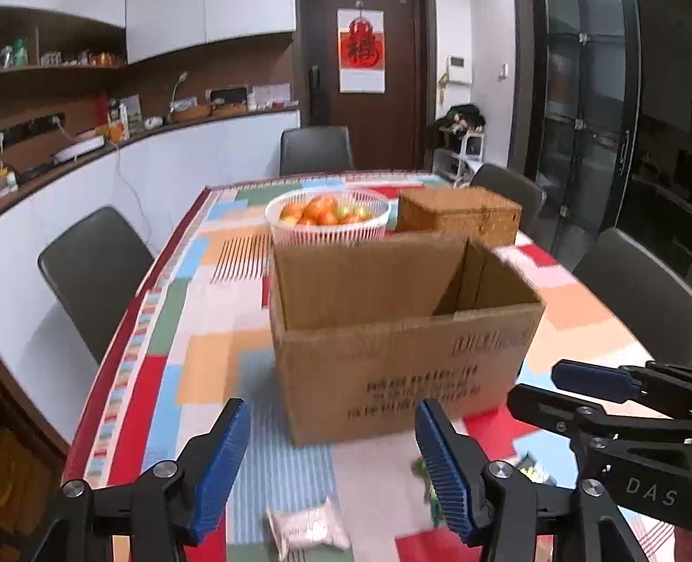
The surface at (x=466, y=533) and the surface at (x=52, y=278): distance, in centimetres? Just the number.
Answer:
85.0
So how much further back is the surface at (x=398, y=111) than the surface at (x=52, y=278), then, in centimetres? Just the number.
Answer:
174.4
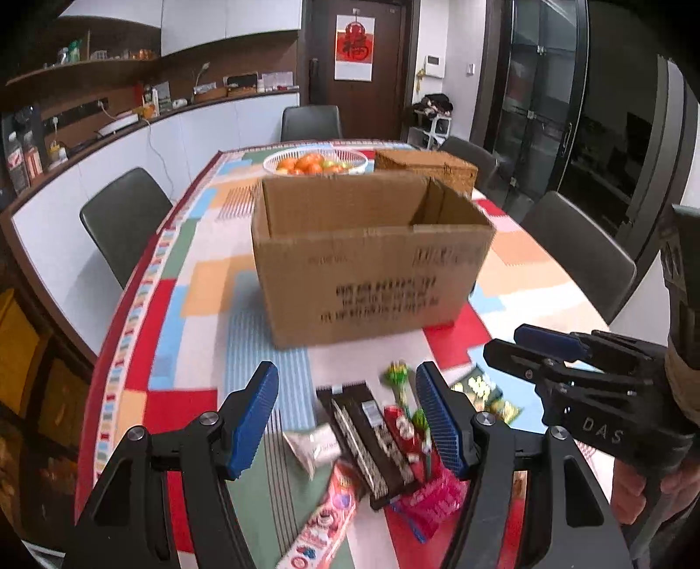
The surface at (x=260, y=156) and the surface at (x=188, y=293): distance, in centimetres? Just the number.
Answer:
72.9
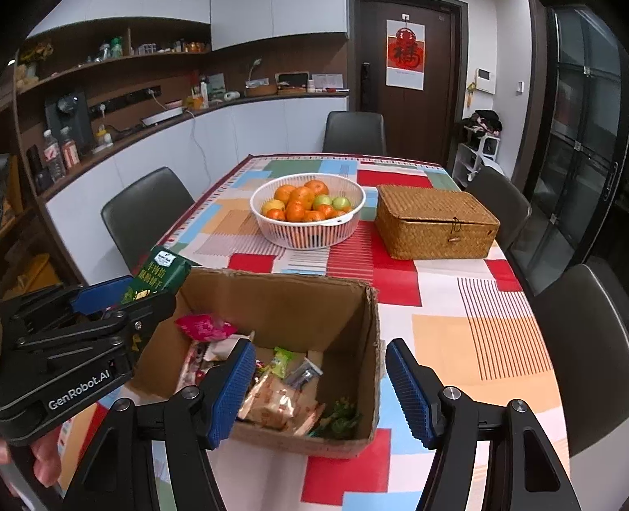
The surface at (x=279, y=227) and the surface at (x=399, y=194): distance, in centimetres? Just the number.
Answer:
25.8
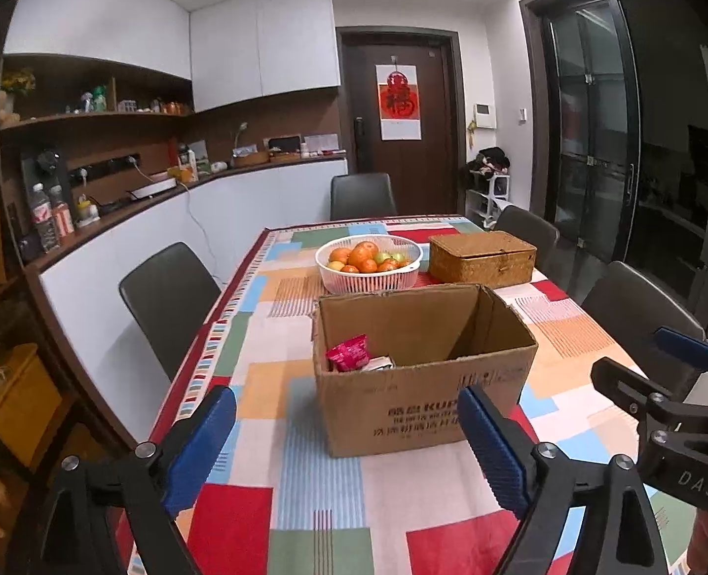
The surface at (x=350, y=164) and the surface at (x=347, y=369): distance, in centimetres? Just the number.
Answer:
204.3
